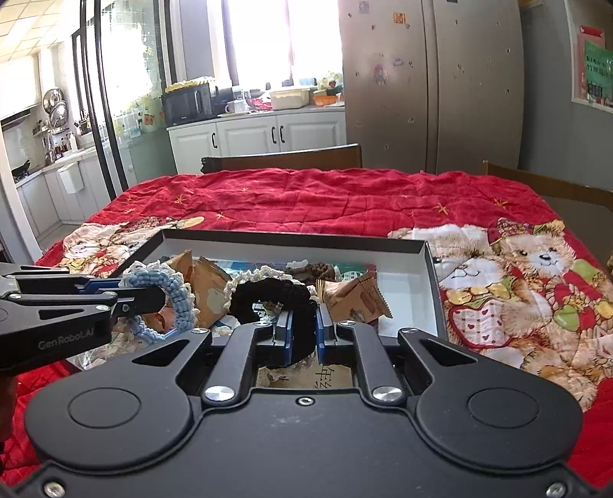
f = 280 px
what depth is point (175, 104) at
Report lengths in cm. About 180.4 centimetres.
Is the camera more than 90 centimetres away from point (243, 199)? No
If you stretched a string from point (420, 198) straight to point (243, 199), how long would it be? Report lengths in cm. About 29.5 centimetres, straight-line.
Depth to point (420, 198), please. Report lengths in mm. Roughly 429 millimetres from the viewpoint.
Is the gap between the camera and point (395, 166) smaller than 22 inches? No
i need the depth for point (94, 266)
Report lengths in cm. Looks like 34.5 centimetres.
